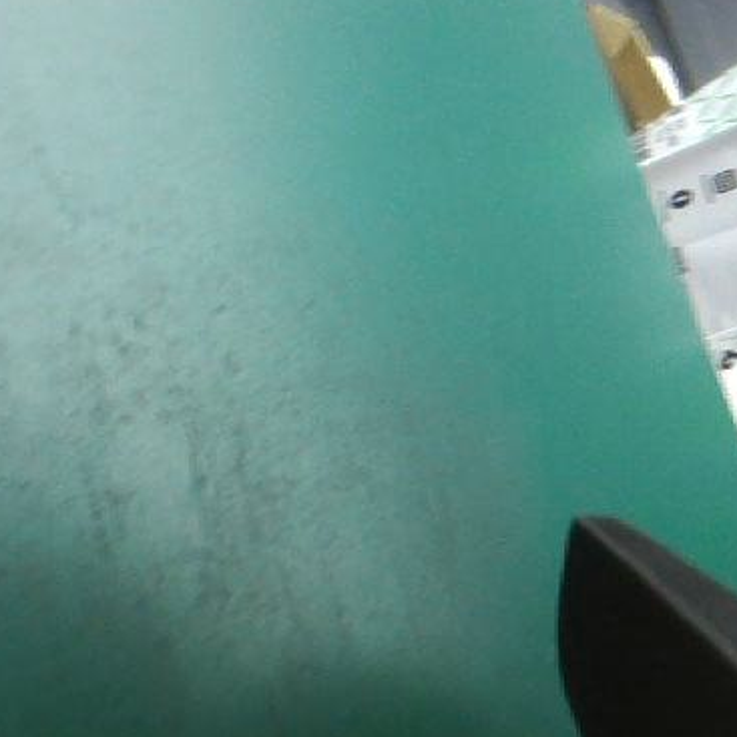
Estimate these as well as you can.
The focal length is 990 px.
Operator: Left/right offset of the teal-green cover near (189,276) with respect to the end effector?
Robot: left by 0.014 metres
Operator: Robot self-check: advance 0.2 metres in gripper direction; still short of the teal-green cover near (189,276)?
(1) No
(2) Yes
Robot: 2
